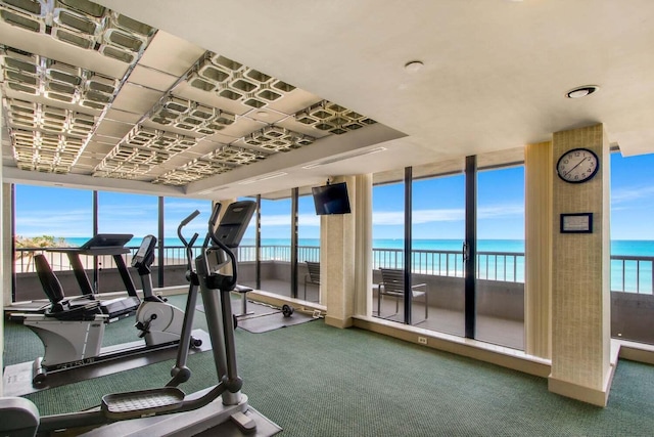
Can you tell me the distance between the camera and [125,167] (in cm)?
575

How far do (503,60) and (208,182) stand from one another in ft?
20.3

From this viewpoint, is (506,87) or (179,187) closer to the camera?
(506,87)

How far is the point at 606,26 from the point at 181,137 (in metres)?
4.11

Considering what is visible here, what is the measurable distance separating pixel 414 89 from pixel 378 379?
9.07ft

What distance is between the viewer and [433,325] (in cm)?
511

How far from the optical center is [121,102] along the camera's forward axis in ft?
10.3

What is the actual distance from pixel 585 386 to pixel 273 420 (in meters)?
2.72

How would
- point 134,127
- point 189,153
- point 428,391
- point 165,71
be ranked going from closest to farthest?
point 165,71 → point 428,391 → point 134,127 → point 189,153

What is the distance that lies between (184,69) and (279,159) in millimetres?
2526

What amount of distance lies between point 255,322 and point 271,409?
2.74 metres

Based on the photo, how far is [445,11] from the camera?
1396 mm

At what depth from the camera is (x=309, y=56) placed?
5.87 feet

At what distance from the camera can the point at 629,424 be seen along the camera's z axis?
2.46 m

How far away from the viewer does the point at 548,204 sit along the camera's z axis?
340 centimetres

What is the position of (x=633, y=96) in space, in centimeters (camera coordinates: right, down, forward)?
(215, -85, 222)

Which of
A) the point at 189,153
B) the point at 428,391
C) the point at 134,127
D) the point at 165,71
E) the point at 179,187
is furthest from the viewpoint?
the point at 179,187

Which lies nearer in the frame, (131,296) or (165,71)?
(165,71)

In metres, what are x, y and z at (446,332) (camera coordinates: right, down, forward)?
(1.78, 1.70, 4.74)

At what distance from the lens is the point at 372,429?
2.40m

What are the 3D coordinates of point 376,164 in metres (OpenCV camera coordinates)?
(0.70, -0.76, 4.47)

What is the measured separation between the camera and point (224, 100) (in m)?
3.02

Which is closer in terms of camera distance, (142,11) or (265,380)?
(142,11)
